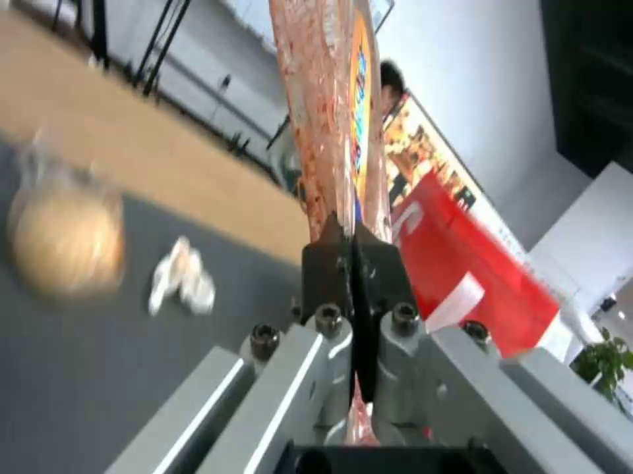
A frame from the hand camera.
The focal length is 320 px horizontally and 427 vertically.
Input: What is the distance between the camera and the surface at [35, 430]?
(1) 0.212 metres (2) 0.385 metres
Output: (1)
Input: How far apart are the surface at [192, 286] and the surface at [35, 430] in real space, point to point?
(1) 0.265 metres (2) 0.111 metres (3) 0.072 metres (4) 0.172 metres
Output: (4)
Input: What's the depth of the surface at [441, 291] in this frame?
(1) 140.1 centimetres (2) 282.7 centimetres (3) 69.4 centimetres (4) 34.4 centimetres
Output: (4)
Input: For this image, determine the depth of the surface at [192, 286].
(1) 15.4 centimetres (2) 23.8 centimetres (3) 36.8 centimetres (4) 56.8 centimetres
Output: (3)
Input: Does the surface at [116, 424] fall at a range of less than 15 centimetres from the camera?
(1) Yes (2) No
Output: (2)
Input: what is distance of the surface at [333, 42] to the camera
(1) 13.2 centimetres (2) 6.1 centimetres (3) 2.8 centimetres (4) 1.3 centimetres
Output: (1)
